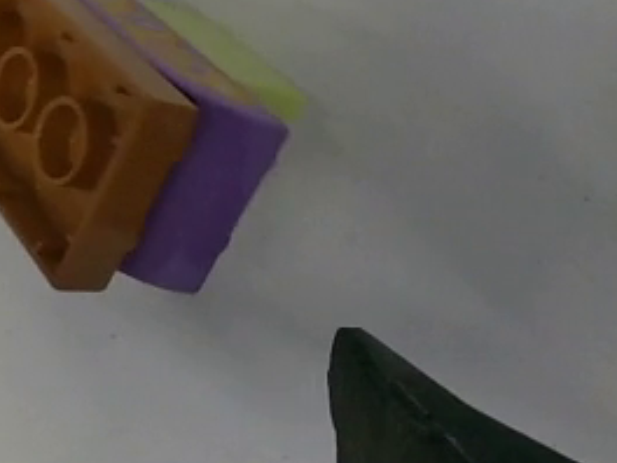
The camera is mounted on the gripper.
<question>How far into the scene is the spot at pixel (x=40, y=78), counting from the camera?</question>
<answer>5 inches</answer>
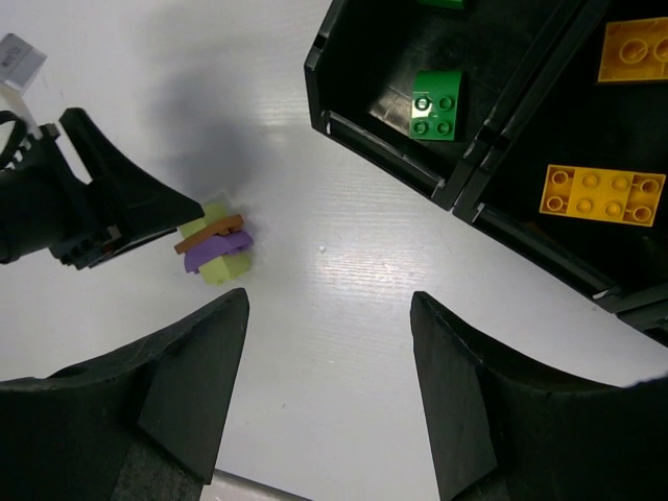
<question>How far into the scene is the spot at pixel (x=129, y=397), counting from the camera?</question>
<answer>3 inches</answer>
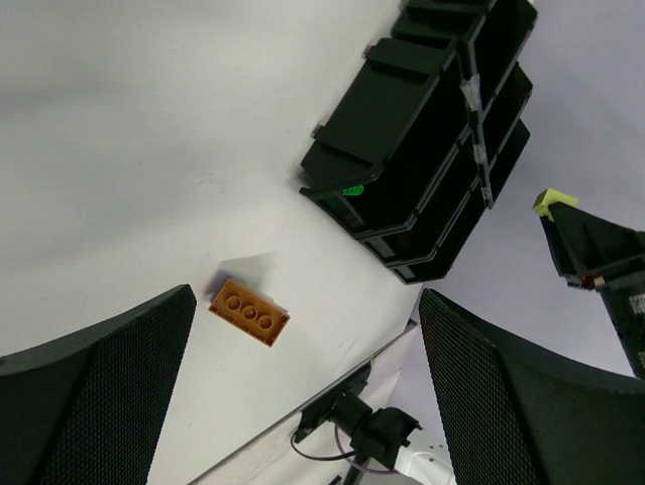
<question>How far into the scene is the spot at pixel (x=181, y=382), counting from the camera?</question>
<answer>15 inches</answer>
